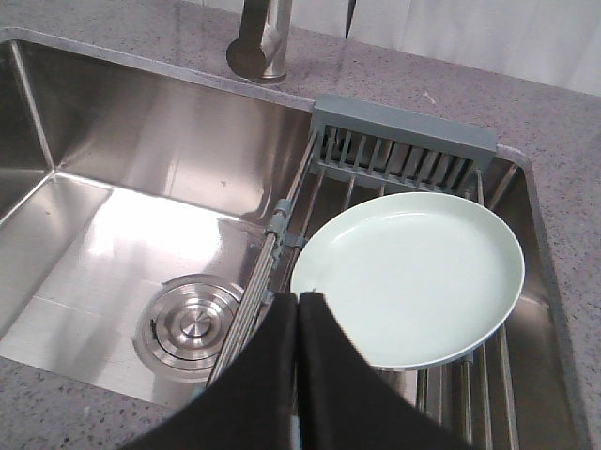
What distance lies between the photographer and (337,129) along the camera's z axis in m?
0.510

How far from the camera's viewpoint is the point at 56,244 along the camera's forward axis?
22.91 inches

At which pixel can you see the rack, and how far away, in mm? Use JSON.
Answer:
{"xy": [403, 151], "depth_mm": 512}

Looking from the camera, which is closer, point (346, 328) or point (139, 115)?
point (346, 328)

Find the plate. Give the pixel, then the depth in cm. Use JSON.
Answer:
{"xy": [413, 277], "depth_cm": 39.6}

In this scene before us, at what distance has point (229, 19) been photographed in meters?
0.630

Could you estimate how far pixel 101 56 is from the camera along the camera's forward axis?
0.538 metres

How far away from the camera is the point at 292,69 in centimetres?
55.4

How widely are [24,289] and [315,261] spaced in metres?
0.340

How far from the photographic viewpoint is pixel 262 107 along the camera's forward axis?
1.724ft

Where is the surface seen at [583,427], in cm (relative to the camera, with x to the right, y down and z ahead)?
(17.1, 12.8, 28.3)

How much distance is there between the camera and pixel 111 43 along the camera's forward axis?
1.779 feet

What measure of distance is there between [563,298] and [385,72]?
13.31 inches

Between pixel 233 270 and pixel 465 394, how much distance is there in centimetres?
31.1

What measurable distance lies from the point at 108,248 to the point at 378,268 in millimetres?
353

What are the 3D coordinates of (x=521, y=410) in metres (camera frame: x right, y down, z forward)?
(0.158, 0.138, 0.334)

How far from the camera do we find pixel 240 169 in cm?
58.6

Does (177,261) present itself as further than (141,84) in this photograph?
Yes
